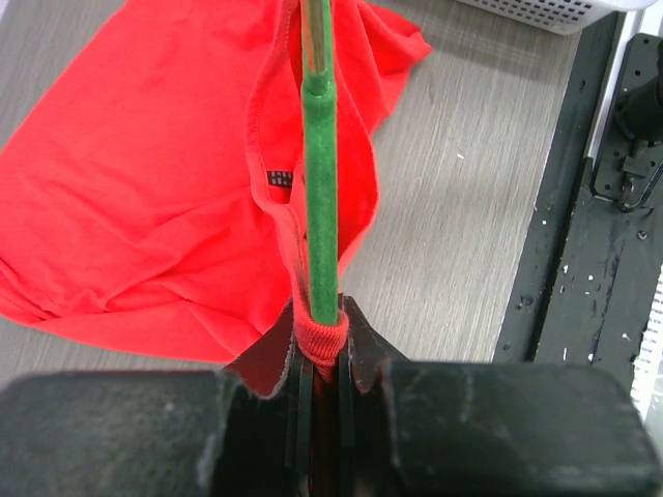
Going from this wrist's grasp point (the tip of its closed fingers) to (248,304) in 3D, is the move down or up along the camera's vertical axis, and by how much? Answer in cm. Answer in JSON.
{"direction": "down", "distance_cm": 4.2}

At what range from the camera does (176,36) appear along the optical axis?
49.1 cm

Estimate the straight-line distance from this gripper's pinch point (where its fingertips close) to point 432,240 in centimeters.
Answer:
33.5

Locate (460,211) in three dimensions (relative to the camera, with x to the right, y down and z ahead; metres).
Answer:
(0.146, -0.044, 0.464)

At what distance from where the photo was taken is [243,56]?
0.485 m

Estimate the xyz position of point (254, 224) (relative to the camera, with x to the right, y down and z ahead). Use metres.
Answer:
(-0.089, -0.030, 0.462)

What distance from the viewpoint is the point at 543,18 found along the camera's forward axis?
45.1 centimetres

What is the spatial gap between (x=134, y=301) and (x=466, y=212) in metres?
0.394

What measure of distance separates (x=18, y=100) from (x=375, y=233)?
47.5cm

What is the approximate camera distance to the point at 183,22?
489 mm

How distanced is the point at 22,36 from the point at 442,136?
0.543 meters

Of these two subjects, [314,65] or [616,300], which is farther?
[616,300]

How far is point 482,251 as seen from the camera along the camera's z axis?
0.459 m

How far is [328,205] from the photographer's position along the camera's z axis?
88mm

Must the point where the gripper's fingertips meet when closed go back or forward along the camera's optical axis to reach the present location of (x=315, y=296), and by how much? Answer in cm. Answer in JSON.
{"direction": "back", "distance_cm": 5.5}

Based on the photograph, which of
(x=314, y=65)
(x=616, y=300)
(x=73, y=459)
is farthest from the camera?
(x=616, y=300)

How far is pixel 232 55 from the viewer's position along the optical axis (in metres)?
0.486

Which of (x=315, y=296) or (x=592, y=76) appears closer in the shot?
(x=315, y=296)

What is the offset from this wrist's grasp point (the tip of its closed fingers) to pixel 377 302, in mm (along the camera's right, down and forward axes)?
(54, 40, 308)

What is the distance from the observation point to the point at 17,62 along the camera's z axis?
20.05 inches

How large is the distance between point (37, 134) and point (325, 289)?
559 mm

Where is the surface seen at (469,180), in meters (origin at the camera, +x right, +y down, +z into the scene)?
(0.158, -0.081, 0.467)

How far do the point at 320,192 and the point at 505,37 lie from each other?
1.674 feet

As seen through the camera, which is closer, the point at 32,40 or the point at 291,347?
the point at 291,347

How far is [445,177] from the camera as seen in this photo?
46.9cm

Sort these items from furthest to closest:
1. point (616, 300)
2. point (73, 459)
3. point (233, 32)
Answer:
point (233, 32) → point (616, 300) → point (73, 459)

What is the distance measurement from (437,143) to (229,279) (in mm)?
287
